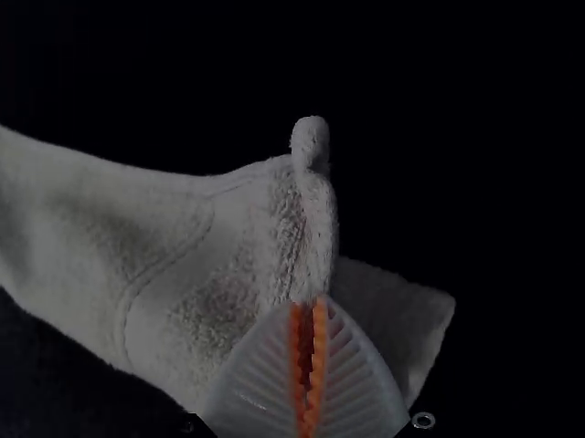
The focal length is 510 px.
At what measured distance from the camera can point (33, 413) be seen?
0.257 meters
